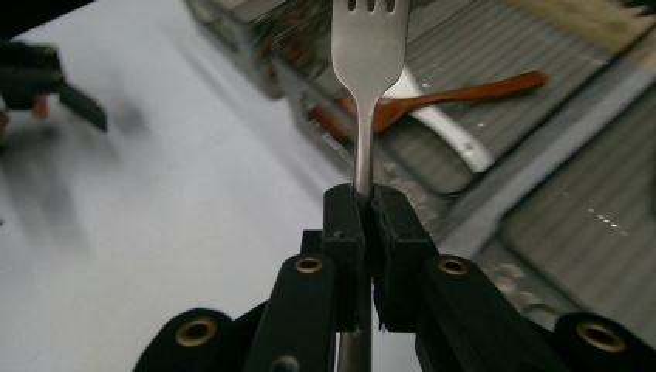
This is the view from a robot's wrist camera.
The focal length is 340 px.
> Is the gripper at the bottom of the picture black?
Yes, it is black.
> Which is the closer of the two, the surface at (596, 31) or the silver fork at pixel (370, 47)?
silver fork at pixel (370, 47)
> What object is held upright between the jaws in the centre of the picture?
A metal fork.
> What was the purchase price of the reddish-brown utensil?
The photo does not show what the utensil cost.
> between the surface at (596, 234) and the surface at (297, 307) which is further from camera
surface at (596, 234)
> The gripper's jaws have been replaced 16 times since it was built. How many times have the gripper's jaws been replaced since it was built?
16 times.
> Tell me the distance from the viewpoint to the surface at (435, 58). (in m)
0.297
